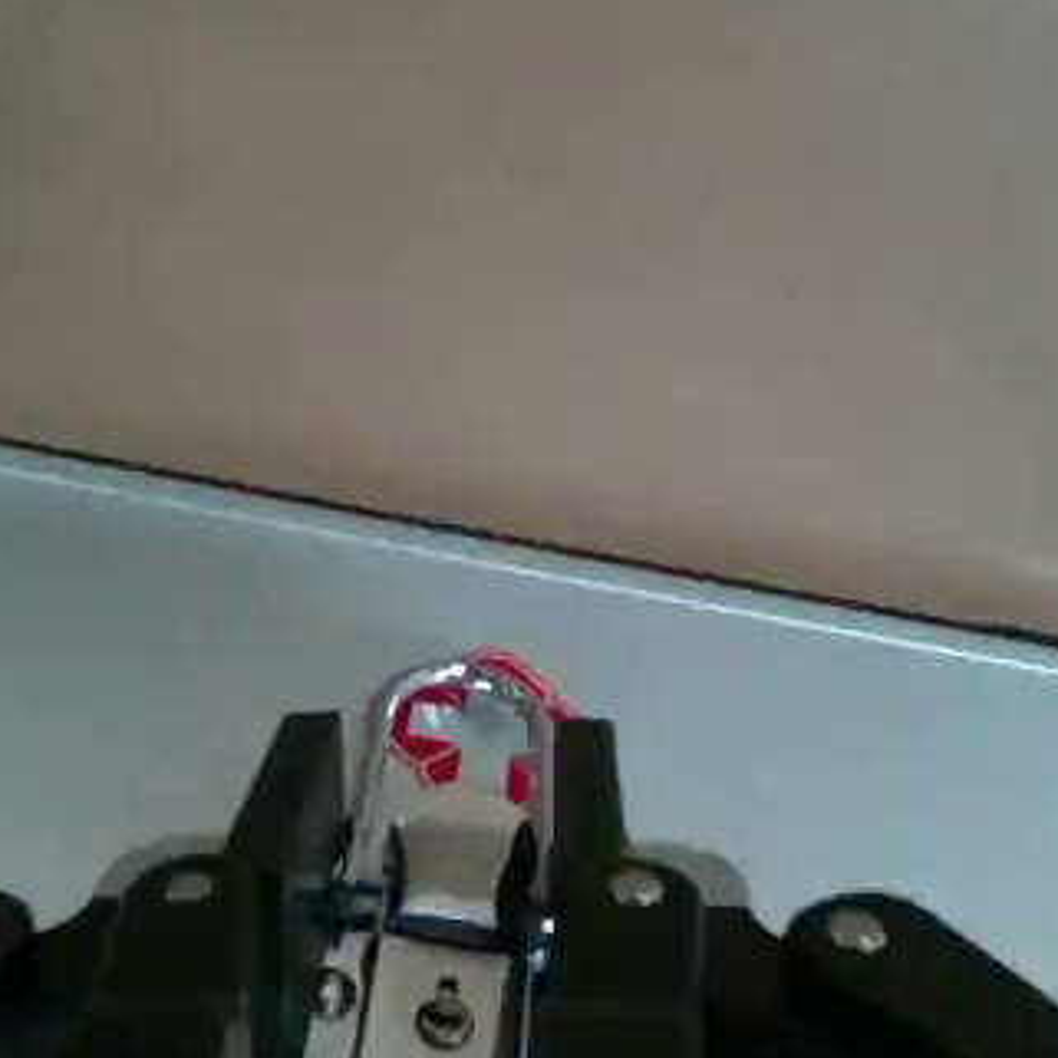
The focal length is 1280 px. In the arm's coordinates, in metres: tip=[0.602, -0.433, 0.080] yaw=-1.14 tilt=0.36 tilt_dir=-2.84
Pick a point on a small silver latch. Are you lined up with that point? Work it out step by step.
Small silver latch: pixel (436, 1013)
Where the gripper would land: (502, 440)
Error right in the picture: about 0.001 m
Error up in the picture: about -0.010 m
Picture right, in the arm's axes = (cos(yaw), sin(yaw)) = (cos(-1.14), sin(-1.14)) = (0.418, -0.909)
Picture up, in the arm's axes = (-sin(yaw), cos(yaw)) = (0.909, 0.418)
Move = error right * picture right + error up * picture up = 0.001 * (0.418, -0.909) + (-0.010) * (0.909, 0.418) = (-0.009, -0.005) m
Target = tip + move = (0.602, -0.433) + (-0.009, -0.005) = (0.593, -0.438) m
Length of the move = sqrt((-0.009)^2 + (-0.005)^2) = 0.010 m
Lined up (within 0.02 m)? 0.010 < 0.02, so yes
